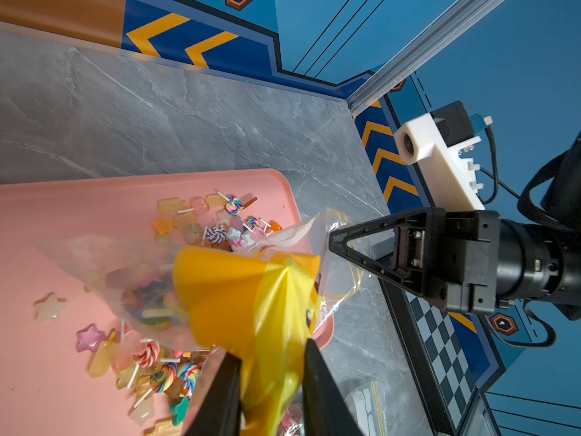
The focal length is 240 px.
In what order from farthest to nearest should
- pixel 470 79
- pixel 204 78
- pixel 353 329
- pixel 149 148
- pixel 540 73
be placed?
1. pixel 470 79
2. pixel 540 73
3. pixel 353 329
4. pixel 204 78
5. pixel 149 148

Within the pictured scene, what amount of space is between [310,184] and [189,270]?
1.331 ft

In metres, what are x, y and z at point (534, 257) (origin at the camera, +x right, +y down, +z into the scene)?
(0.175, 0.027, 0.190)

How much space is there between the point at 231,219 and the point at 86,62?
0.831ft

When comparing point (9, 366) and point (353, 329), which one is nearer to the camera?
point (9, 366)

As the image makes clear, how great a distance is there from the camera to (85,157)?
25.2 cm

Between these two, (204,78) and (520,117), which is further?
(520,117)

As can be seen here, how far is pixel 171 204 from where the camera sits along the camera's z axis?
29.1cm

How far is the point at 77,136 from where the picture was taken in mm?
252

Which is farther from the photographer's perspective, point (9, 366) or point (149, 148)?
point (149, 148)

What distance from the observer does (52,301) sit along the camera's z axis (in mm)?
201

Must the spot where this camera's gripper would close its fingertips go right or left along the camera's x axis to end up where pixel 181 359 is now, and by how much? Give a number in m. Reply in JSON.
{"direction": "left", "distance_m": 0.103}

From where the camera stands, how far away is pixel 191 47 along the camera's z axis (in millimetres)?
380

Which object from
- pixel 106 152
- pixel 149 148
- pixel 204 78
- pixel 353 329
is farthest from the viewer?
pixel 353 329

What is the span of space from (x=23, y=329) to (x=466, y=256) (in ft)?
1.121

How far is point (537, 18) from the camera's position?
1.531 feet

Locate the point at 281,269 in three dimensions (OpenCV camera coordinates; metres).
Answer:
(-0.003, 0.016, 0.080)

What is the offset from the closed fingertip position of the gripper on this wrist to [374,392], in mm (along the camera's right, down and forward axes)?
(139, 210, 307)

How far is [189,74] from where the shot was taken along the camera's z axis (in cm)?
37.3

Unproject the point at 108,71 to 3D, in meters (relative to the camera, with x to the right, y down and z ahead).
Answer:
(-0.235, -0.176, 0.295)

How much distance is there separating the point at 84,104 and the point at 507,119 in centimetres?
72.0

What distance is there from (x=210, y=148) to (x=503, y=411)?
32.51 inches

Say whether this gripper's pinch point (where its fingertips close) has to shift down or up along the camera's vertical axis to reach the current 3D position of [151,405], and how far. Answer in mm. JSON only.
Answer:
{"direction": "down", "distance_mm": 117}

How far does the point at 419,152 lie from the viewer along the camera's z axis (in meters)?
0.211

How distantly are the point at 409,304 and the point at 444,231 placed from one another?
0.340 m

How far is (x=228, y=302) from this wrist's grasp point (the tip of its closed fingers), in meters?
0.032

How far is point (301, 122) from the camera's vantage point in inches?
20.35
